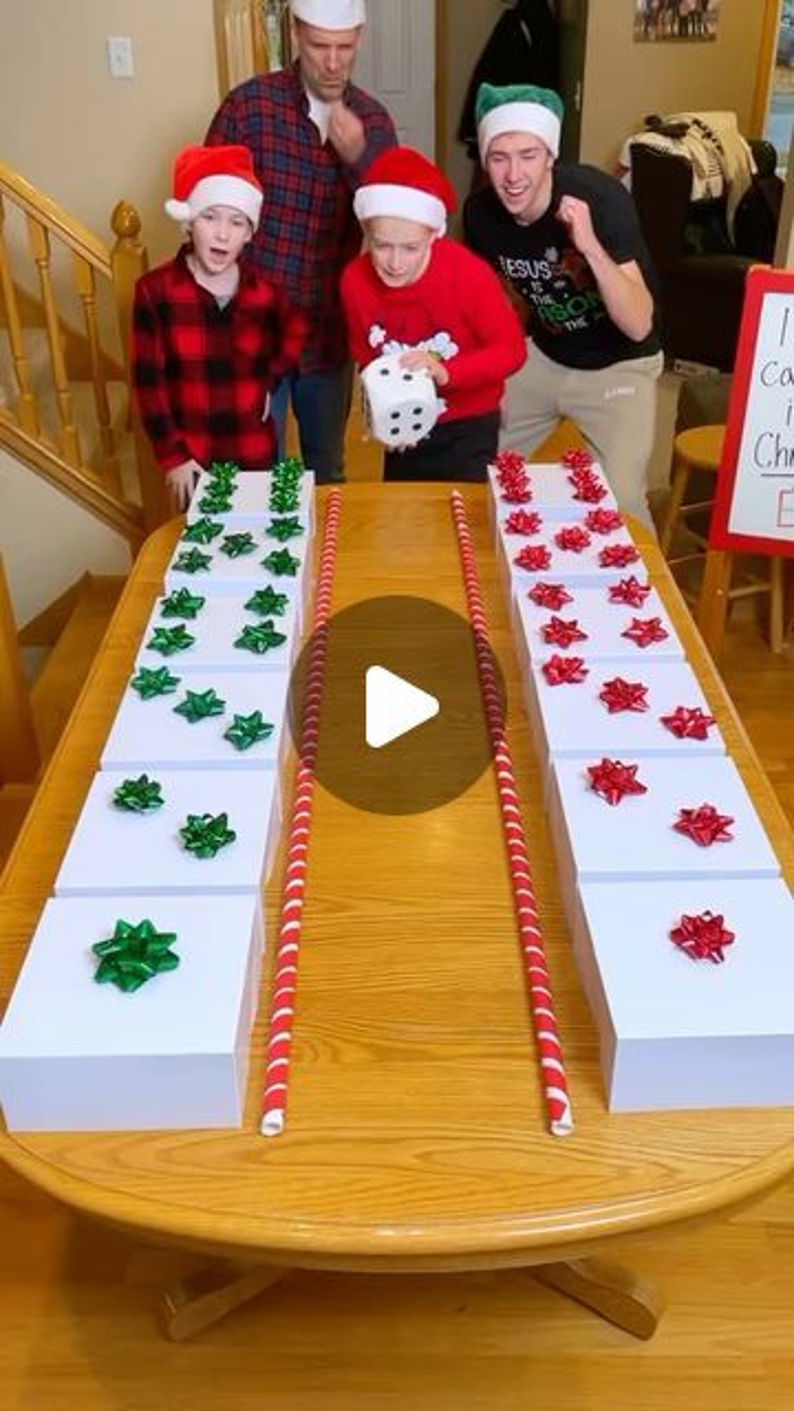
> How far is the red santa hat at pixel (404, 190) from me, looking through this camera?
4.1 m
